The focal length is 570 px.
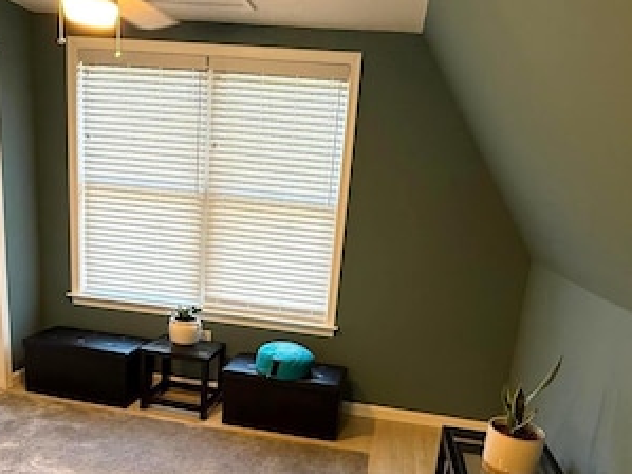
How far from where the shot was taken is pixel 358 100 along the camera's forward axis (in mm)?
3531

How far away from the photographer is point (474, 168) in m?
3.44

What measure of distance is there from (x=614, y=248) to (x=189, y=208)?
8.73ft

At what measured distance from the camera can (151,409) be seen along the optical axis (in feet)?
11.3

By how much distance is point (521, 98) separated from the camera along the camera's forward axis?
6.63 ft

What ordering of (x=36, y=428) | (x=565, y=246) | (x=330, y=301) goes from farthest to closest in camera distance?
(x=330, y=301)
(x=36, y=428)
(x=565, y=246)

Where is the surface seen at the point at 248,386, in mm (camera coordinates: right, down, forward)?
(-406, 905, 3298)

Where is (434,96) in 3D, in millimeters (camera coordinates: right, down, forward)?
(682, -780, 3459)

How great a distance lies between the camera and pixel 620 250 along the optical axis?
179 centimetres

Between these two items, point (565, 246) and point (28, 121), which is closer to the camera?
point (565, 246)

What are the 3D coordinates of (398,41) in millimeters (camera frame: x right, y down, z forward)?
(469, -1083, 3471)

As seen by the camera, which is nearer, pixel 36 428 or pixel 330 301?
pixel 36 428

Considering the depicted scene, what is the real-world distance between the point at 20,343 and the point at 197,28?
2.35 meters

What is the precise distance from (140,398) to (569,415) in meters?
2.52

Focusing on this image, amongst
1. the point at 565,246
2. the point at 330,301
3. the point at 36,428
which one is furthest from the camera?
the point at 330,301

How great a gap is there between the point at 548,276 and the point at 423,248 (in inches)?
30.4

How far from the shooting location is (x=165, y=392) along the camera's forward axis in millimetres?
3739

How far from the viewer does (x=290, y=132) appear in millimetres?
3638

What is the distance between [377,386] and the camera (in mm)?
3629

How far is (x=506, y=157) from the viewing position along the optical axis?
2670 millimetres

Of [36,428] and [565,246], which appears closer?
[565,246]

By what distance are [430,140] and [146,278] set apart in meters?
2.06

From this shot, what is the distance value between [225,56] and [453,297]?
2019 millimetres
